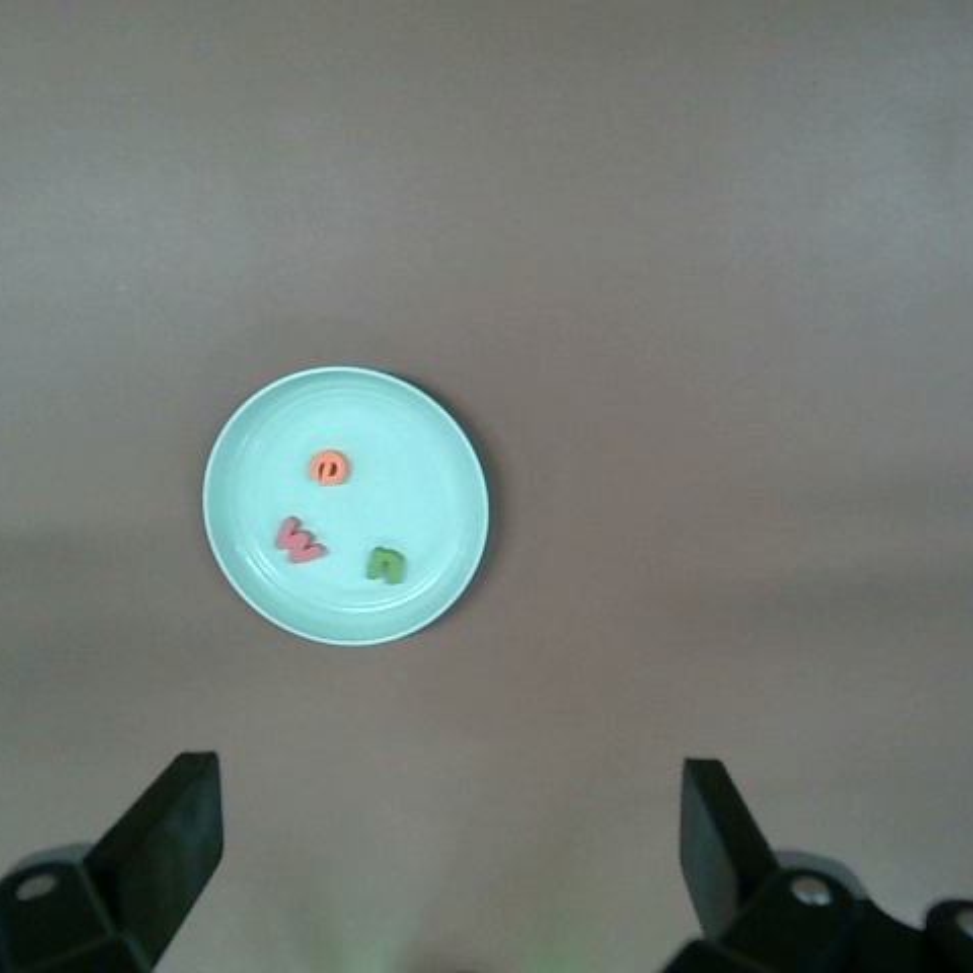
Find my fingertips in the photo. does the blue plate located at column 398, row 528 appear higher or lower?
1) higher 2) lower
1) higher
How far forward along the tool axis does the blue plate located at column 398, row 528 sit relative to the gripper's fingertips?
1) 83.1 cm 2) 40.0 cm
2) 40.0 cm
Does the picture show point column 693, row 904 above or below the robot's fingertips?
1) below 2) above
1) below
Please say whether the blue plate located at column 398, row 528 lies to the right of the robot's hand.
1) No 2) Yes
1) No
